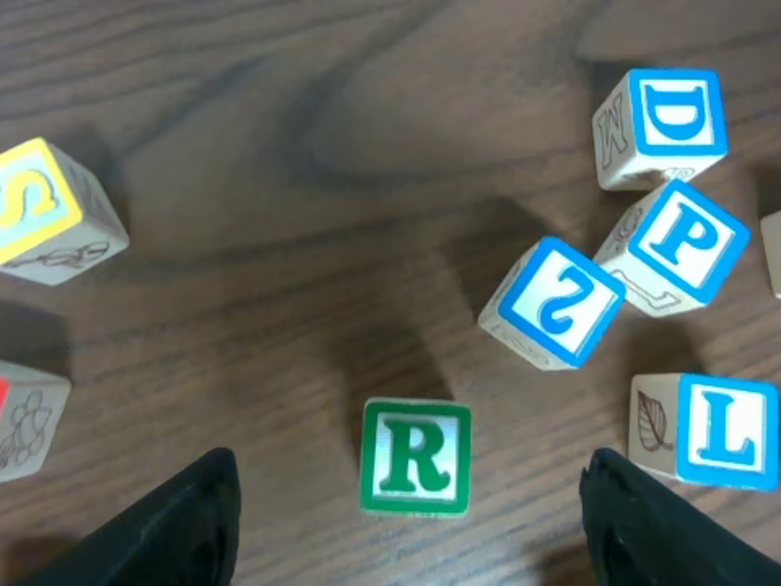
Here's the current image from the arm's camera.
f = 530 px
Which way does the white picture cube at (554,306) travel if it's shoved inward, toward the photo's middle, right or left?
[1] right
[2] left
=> 2
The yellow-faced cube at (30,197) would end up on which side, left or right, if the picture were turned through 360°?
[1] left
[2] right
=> 1
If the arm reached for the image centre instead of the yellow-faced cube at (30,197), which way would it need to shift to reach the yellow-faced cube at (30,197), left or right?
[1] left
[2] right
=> 1
